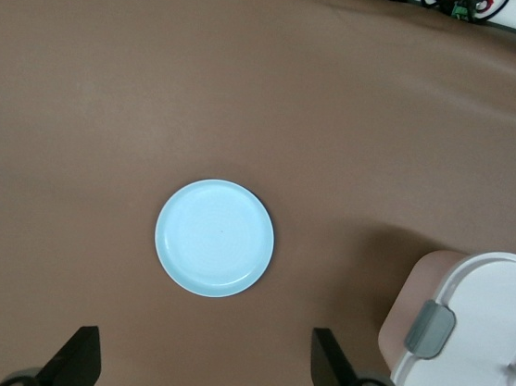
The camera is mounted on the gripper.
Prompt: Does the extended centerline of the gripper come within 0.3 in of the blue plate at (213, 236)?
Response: no

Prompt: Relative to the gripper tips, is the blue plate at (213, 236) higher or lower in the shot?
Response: higher

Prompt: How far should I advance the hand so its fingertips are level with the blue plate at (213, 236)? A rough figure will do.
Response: approximately 41 cm

